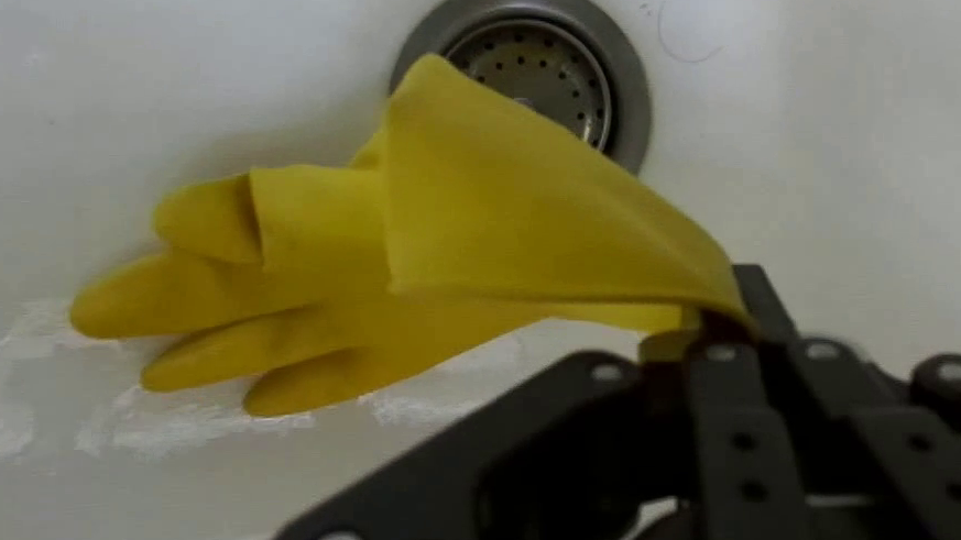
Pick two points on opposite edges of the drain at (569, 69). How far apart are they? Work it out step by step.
Real size ≈ 10.2 cm
Opposite edges: (423, 18), (650, 98)
Apparent size = sqrt((650 - 423)^2 + (98 - 18)^2) = 241 px
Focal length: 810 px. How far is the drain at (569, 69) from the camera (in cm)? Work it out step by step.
Depth = focal length * real size / apparent size = 810 * 10.2 / 241 = 34.3 cm
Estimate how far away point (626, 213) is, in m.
0.146
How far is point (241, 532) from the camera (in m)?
0.341
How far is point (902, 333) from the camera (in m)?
0.378
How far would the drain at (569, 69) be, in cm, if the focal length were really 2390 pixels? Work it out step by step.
Depth = focal length * real size / apparent size = 2390 * 10.2 / 241 = 101.2 cm
